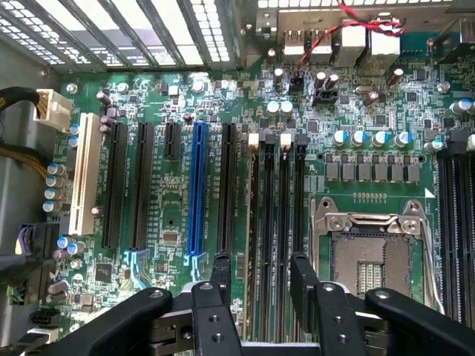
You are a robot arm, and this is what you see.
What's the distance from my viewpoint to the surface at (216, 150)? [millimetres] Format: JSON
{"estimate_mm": 208}
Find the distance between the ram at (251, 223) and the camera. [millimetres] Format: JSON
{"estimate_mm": 198}
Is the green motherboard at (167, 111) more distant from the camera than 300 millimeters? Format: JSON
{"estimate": false}
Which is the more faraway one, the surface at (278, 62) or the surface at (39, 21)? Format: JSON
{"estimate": "surface at (278, 62)"}
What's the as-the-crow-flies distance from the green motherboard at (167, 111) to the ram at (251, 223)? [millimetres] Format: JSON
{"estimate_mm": 103}
